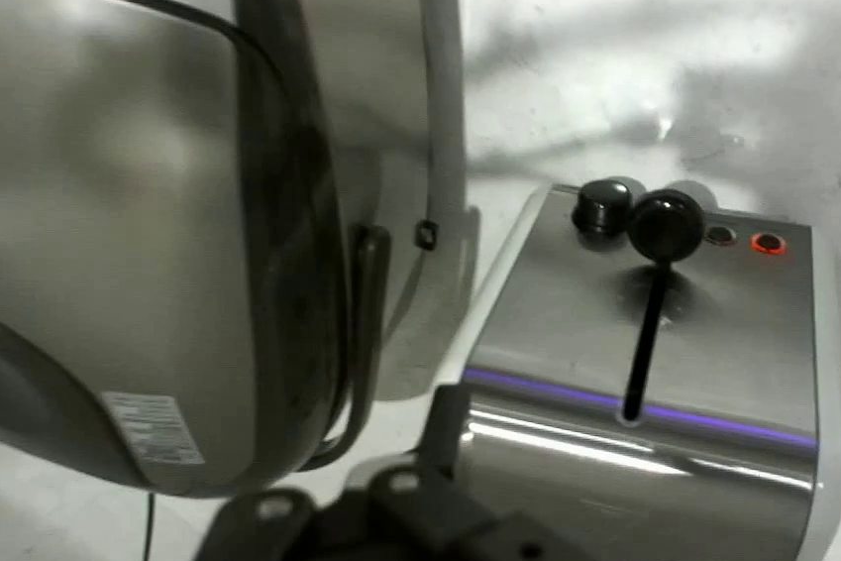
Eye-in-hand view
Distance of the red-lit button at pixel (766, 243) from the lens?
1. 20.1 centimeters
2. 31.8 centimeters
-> 2.
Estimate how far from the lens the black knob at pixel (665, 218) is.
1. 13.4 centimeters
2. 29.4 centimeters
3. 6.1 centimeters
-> 2.
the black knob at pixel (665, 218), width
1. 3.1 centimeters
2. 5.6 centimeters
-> 1.
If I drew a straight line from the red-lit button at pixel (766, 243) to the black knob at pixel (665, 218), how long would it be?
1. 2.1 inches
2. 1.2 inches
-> 1.
